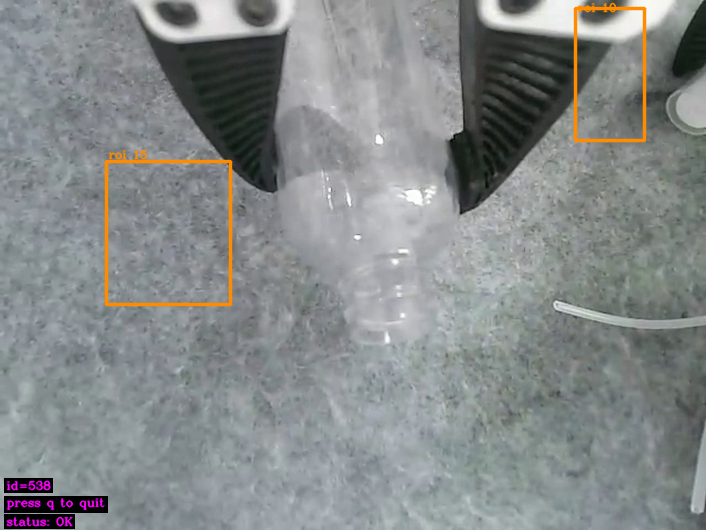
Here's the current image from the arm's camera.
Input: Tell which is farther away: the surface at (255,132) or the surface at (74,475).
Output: The surface at (74,475).
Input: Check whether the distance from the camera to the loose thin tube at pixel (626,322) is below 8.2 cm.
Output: No.
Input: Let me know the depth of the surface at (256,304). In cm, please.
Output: 17.5 cm.
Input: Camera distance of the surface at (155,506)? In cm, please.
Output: 16.8 cm.
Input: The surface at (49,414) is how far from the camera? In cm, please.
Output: 17.1 cm.
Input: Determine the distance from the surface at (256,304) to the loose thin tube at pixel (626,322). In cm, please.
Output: 12.9 cm.
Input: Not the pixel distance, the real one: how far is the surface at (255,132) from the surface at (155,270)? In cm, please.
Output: 9.1 cm.
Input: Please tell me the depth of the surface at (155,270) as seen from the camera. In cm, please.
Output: 17.6 cm.
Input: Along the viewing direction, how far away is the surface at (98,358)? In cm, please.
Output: 17.3 cm.
